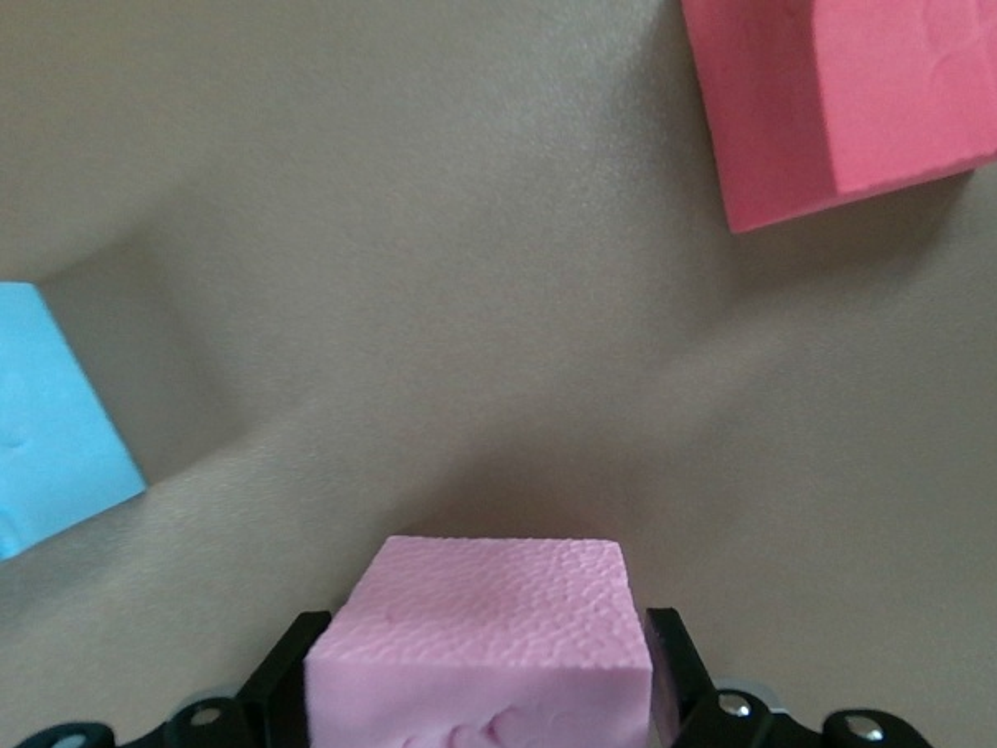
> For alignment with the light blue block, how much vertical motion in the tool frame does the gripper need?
Around 4.5 cm up, I think.
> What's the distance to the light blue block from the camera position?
The depth is 14.6 cm.
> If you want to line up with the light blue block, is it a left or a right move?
Left, I think.
